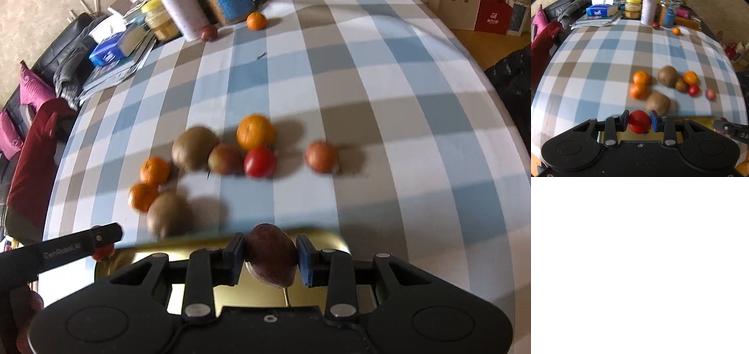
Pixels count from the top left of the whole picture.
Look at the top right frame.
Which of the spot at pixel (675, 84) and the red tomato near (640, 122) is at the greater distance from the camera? the spot at pixel (675, 84)
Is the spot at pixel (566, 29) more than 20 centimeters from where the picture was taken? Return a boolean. true
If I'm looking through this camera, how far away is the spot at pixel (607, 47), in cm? approx. 33.7 centimeters
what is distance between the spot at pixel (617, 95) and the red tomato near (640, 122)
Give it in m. approx. 0.138 meters
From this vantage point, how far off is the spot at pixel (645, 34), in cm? approx. 39.2 centimeters
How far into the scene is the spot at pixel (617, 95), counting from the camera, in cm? approx. 25.8 centimeters
